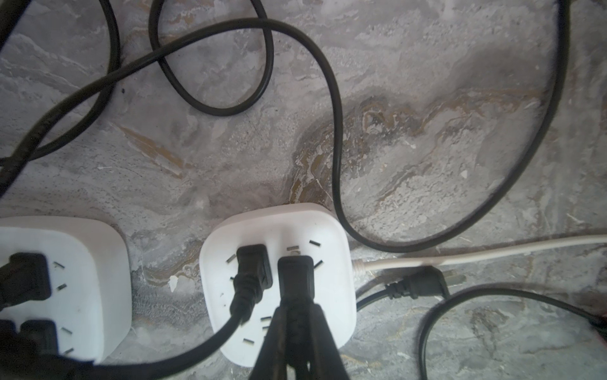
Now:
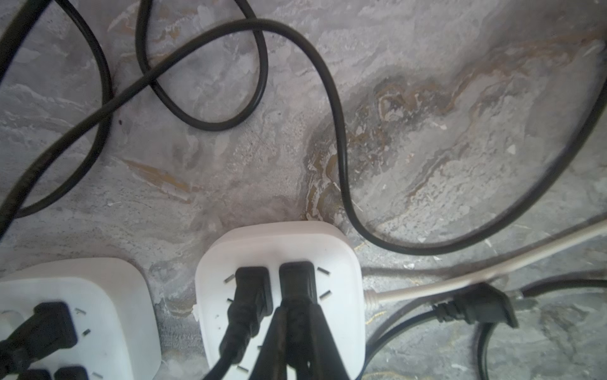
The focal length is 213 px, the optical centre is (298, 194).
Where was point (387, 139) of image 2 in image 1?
[366, 149]
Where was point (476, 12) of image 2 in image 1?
[449, 57]
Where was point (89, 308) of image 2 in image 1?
[68, 264]
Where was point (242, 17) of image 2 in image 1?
[255, 16]
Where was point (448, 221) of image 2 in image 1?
[408, 226]
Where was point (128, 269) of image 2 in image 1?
[110, 233]
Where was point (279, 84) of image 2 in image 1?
[279, 84]
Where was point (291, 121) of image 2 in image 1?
[286, 119]
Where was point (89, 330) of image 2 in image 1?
[65, 285]
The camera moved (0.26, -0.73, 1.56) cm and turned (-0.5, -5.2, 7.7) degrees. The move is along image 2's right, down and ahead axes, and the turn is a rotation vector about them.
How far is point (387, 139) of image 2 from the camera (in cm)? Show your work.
Match in image 1: (366, 149)
Lens distortion: small
With the camera's turn undone = (366, 149) rotated by (0.5, 5.2, -7.7) degrees = (381, 135)
Disparity in x = 381 - 387 = -6 px, too small to triangulate
Depth by eye ≈ 13.5 cm
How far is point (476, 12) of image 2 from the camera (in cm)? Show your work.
Match in image 1: (449, 57)
Lens distortion: small, but non-square pixels can throw off triangulation
Depth by eye ≈ 12.4 cm
